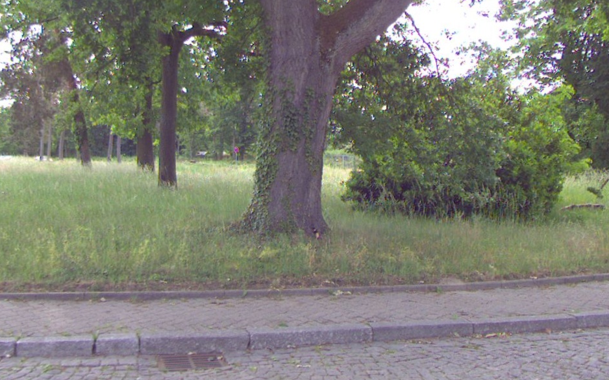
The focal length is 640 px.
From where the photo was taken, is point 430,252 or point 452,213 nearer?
point 430,252

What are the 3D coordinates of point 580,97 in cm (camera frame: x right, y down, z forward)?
(1469, -485, 3657)

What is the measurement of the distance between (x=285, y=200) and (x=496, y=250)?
10.9 ft

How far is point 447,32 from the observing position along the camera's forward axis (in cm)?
1151

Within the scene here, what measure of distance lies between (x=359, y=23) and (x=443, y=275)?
388 centimetres

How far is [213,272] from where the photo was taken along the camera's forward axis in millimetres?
7506

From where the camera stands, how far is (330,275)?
7.71 meters

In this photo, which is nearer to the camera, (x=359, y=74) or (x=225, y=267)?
(x=225, y=267)

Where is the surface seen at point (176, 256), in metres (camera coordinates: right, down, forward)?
(-1.58, 0.79, 7.79)

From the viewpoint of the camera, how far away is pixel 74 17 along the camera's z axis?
11.3 metres

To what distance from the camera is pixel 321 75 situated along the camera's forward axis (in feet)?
32.6

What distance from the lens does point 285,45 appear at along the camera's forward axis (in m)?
9.59

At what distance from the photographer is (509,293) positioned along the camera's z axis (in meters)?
7.75

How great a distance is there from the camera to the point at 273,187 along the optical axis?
10.2m

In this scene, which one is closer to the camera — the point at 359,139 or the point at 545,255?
the point at 545,255

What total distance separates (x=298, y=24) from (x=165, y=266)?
4.07m

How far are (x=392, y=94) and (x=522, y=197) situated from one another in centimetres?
484

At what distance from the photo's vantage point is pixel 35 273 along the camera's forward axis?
6.94 m

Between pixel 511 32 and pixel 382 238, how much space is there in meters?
37.6

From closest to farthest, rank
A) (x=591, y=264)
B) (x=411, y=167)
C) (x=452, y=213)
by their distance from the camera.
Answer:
(x=591, y=264)
(x=411, y=167)
(x=452, y=213)

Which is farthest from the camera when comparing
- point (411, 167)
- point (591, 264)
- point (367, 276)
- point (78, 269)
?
point (411, 167)

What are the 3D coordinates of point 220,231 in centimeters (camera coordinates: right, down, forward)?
(-137, 63, 1020)

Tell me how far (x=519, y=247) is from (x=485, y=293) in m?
3.71
